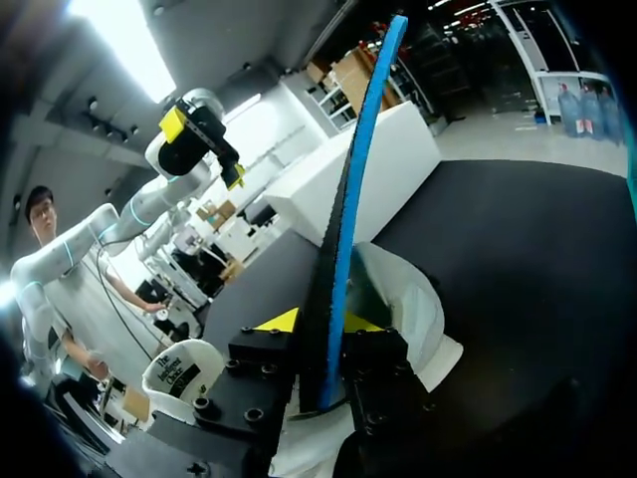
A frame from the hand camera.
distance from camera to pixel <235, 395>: 5.1 cm.
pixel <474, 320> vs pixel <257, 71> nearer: Pixel <474, 320>.
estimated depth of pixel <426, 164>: 35.7 cm.
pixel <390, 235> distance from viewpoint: 31.7 cm.
